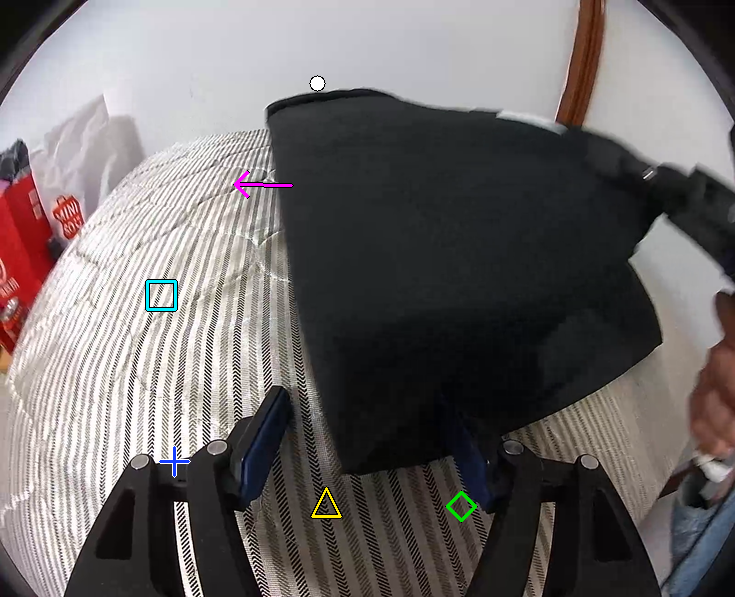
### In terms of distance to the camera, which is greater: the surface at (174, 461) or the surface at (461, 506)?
the surface at (461, 506)

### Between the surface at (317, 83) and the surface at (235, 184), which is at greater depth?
the surface at (317, 83)

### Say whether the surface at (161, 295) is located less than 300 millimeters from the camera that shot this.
yes

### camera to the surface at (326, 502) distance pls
about 92 millimeters

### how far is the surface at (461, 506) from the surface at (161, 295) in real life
about 202 millimeters

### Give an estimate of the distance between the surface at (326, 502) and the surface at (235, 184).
about 288 millimeters

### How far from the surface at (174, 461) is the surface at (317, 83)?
about 563 millimeters

